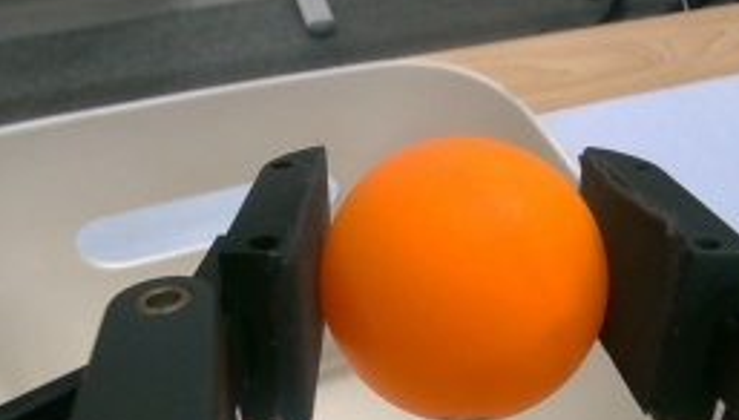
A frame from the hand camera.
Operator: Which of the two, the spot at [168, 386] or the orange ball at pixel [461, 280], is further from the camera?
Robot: The orange ball at pixel [461, 280], I'd say.
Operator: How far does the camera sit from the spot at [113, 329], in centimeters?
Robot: The depth is 7.2 cm.
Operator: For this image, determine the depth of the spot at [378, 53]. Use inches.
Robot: The camera is 60.8 in from the spot at [378, 53].
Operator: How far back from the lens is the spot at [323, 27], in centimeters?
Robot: I'd estimate 155.5 cm.
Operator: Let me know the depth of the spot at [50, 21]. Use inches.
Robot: The spot at [50, 21] sits about 61.5 in away.
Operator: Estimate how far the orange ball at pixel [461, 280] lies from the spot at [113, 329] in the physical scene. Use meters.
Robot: About 0.044 m apart.
